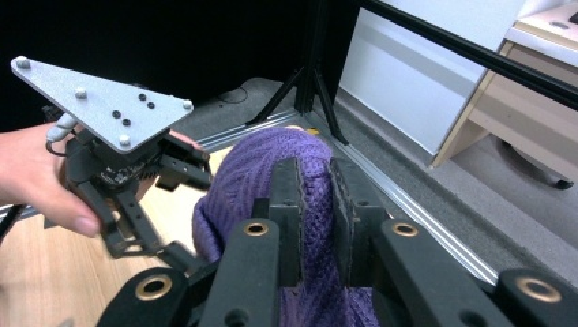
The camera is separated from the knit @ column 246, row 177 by 142 millimetres.
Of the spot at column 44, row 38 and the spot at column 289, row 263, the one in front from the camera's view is the spot at column 289, row 263.
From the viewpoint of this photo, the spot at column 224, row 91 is 1754 millimetres away.
